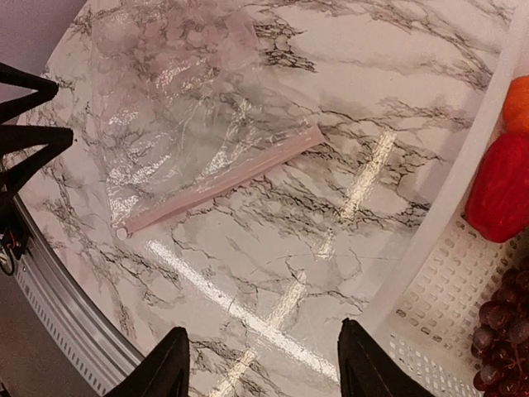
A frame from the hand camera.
To land on the red pepper, should the white basket seen at 421,316 move up or down on screen? up
is the white basket seen at 421,316 right of your jaws? Yes or no? yes
In this photo, is the red pepper on the left or the right side of the gripper? right
